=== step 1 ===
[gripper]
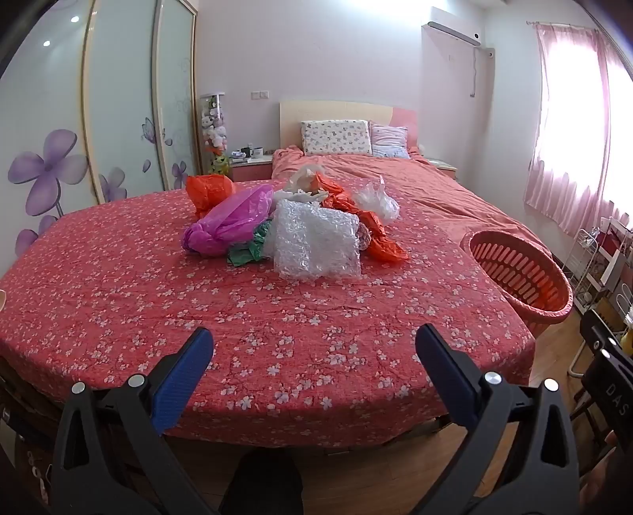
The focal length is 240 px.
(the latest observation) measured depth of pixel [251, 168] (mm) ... 2072
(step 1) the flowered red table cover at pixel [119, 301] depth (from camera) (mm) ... 238
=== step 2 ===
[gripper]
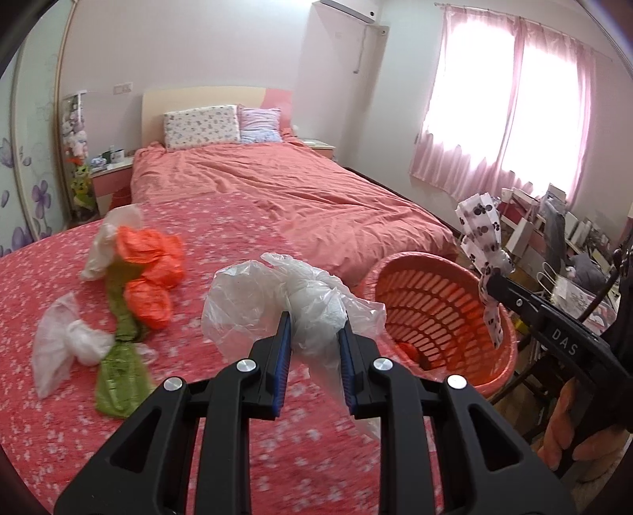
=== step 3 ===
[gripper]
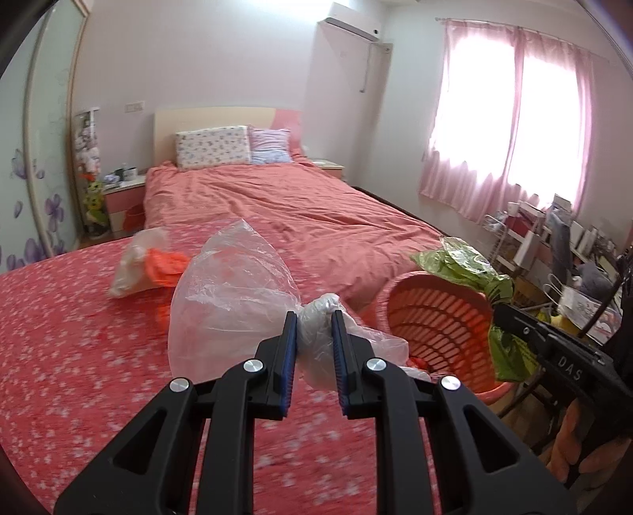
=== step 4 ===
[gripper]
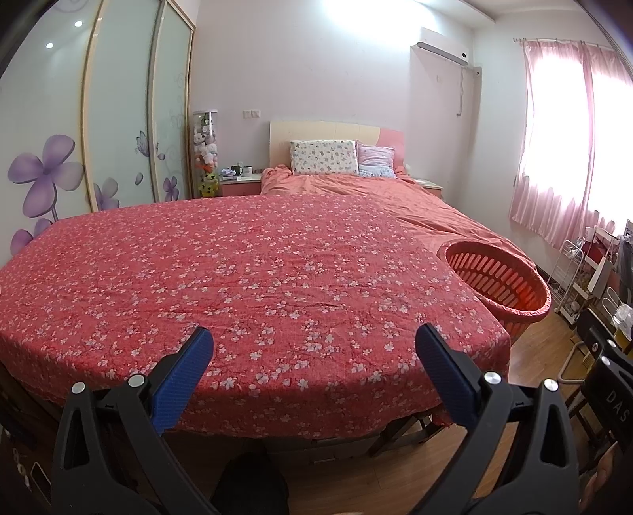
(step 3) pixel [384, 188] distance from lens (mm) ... 2962
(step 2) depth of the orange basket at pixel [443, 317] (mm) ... 447
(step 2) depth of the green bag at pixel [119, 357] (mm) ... 150
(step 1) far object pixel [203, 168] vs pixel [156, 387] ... pixel [203, 168]
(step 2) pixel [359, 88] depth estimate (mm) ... 2566
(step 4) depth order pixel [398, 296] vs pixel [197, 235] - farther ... pixel [197, 235]
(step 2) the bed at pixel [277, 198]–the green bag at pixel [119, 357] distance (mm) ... 1016
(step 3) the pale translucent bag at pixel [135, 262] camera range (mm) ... 240
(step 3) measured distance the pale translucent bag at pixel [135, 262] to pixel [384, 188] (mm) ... 3075
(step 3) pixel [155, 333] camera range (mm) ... 228
